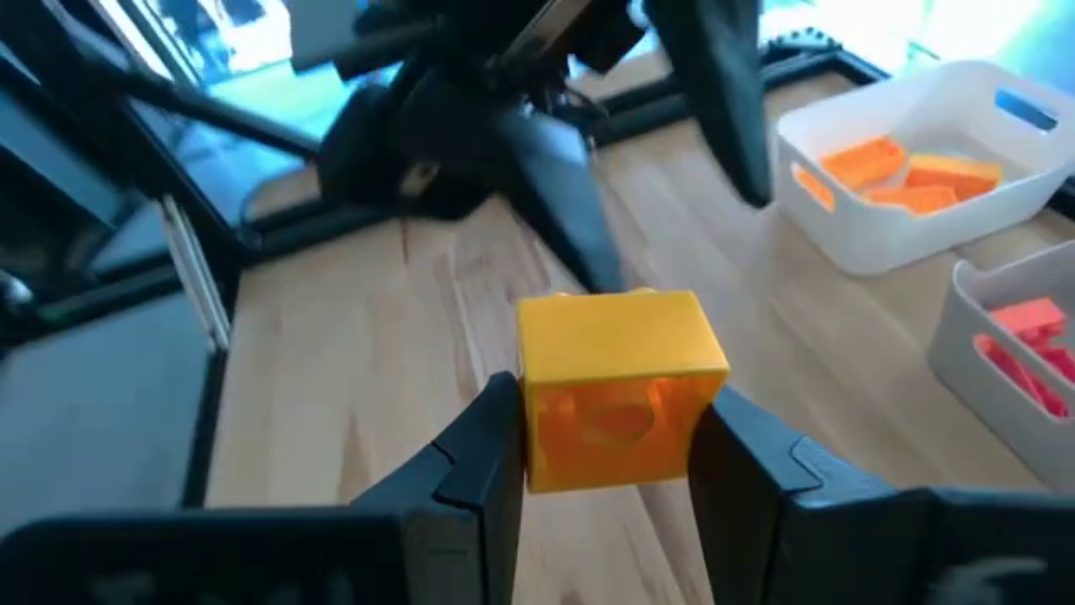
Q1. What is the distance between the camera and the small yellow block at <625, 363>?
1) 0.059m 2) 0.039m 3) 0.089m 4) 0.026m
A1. 3) 0.089m

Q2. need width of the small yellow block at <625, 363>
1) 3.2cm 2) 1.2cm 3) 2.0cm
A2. 1) 3.2cm

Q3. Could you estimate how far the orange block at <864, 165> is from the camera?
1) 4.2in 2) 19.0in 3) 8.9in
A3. 2) 19.0in

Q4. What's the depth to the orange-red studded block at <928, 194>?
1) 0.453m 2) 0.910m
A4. 1) 0.453m

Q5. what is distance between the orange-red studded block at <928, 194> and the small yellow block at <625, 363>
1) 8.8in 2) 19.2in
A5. 2) 19.2in

